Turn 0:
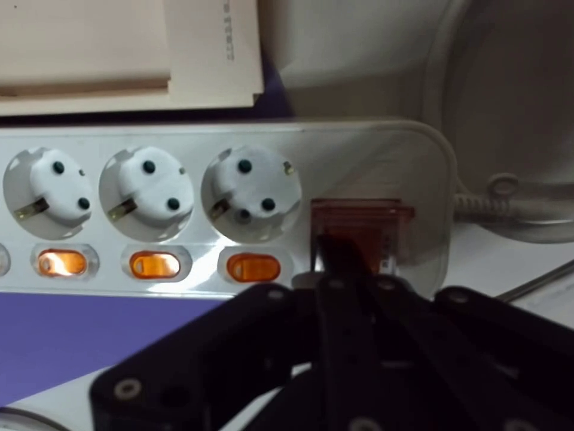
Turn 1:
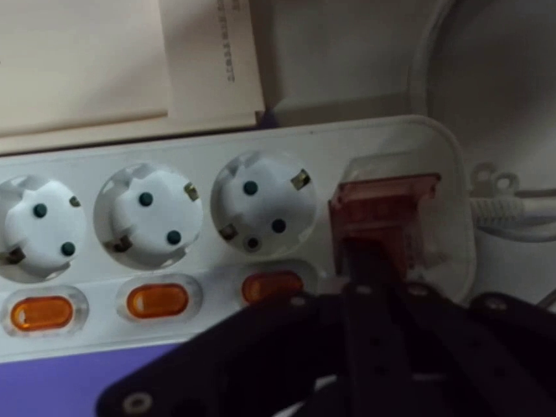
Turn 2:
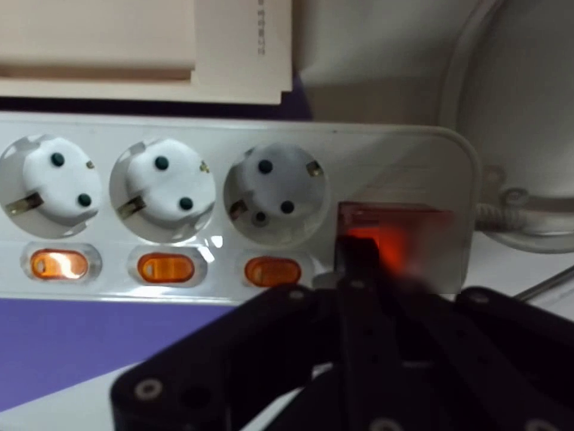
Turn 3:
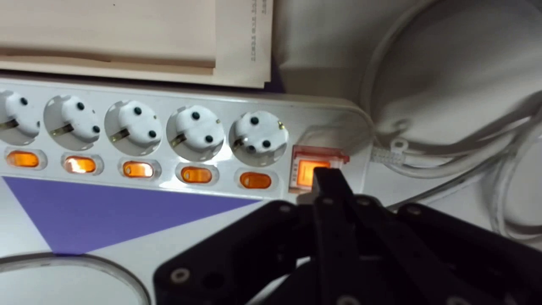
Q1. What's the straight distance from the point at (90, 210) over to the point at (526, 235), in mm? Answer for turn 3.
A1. 379 mm.

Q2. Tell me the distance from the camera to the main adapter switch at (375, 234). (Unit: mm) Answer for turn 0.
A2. 170 mm.

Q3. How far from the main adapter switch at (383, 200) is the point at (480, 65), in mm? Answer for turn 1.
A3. 97 mm.

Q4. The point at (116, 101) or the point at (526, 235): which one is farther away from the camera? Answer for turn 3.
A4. The point at (526, 235).

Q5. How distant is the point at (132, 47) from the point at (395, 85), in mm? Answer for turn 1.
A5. 120 mm.

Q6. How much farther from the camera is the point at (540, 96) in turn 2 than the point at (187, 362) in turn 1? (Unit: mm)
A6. 102 mm.

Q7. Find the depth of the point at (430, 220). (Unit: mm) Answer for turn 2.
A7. 166 mm.

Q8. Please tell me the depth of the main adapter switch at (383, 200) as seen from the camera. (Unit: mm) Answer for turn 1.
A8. 174 mm.

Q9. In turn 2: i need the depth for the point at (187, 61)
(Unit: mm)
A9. 185 mm.

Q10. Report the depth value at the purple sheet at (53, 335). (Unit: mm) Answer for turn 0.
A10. 239 mm.

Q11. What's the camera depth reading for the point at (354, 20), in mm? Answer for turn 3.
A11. 217 mm.

